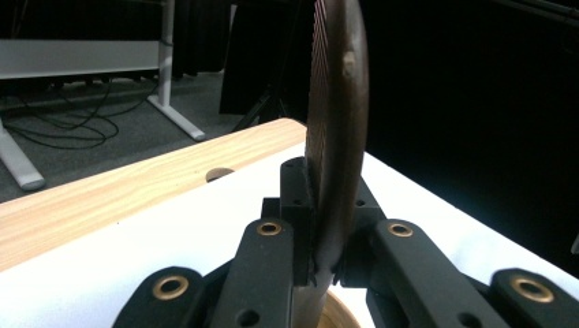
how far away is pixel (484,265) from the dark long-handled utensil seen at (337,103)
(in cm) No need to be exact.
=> ~42 cm
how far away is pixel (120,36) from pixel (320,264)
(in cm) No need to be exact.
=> ~184 cm
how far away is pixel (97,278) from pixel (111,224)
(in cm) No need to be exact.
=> ~6 cm
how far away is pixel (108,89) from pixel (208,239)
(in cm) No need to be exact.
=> ~183 cm
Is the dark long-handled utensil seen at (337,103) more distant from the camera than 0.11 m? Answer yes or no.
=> No
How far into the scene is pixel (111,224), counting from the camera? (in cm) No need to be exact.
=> ~28 cm
